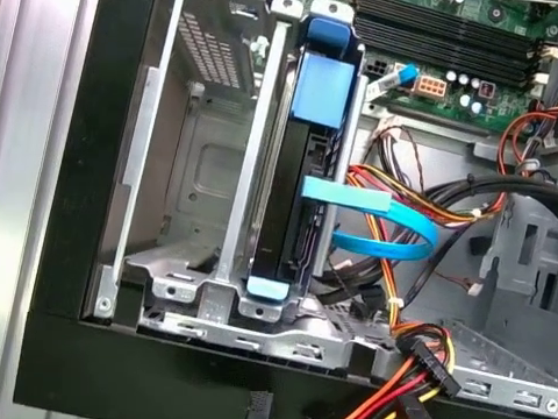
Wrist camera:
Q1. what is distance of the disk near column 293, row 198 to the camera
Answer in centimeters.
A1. About 19.1 centimeters from the camera.

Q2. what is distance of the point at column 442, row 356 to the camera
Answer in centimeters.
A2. About 16.7 centimeters from the camera.

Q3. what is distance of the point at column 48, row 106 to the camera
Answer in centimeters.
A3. About 34.5 centimeters from the camera.

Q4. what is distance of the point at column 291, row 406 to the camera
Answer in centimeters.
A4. About 16.9 centimeters from the camera.

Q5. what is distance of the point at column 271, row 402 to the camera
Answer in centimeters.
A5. About 14.5 centimeters from the camera.

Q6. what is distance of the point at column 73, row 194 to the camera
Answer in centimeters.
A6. About 16.8 centimeters from the camera.

